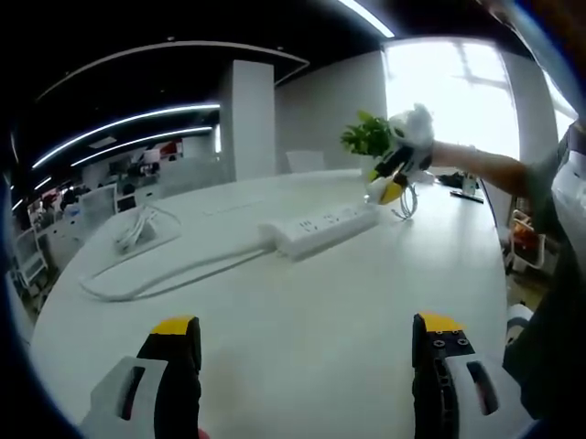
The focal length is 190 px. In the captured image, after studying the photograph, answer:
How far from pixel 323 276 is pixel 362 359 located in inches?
3.79

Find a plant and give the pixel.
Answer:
[369,138]

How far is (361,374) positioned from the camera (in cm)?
8.9

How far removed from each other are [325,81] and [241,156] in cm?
148.8

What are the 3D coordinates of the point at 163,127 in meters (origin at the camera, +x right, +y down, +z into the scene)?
(-2.816, -2.064, 2.850)

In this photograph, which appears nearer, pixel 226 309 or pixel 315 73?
pixel 226 309

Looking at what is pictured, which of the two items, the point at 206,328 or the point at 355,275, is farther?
the point at 355,275

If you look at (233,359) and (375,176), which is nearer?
(233,359)

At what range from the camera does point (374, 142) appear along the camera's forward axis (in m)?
0.818

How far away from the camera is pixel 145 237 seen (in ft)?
0.810

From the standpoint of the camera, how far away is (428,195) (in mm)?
571

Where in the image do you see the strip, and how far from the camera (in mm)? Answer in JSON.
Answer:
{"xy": [322, 229], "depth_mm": 251}

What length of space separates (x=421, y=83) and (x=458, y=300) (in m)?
2.151

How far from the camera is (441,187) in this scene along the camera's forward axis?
2.493ft

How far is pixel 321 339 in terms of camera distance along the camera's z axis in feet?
0.383

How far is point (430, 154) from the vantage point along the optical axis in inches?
11.29

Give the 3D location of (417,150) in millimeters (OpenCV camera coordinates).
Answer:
(218, -144, 293)

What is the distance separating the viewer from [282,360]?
0.331 feet

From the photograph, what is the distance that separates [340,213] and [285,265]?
0.427 ft
